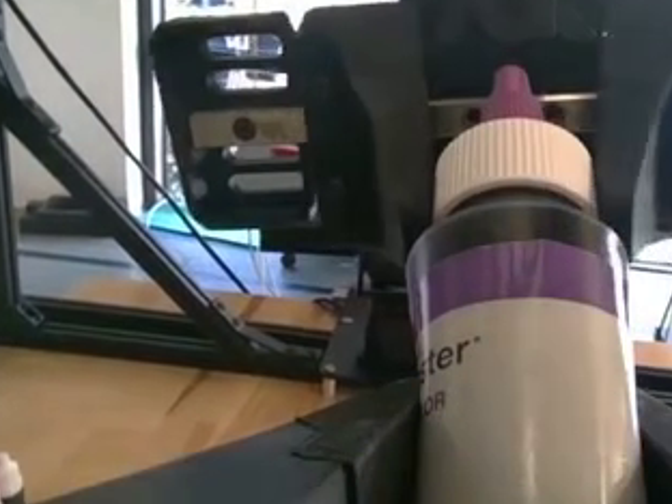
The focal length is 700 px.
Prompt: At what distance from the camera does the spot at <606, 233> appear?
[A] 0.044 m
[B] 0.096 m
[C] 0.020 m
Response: B

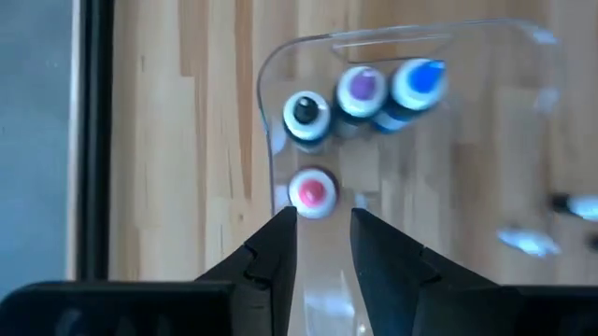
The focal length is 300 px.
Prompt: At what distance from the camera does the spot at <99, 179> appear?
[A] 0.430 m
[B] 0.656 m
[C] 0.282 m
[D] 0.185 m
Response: C

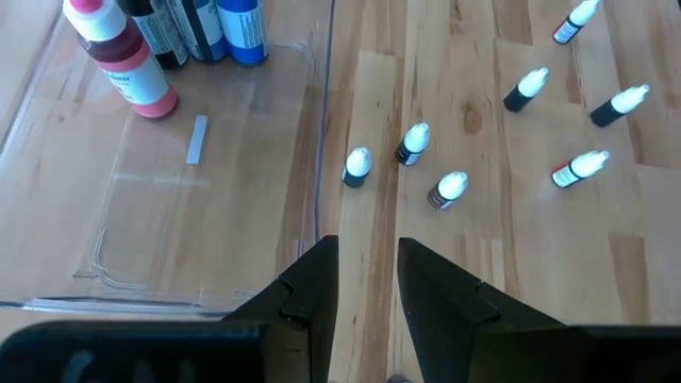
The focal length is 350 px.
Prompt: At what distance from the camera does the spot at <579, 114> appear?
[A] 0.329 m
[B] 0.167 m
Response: A

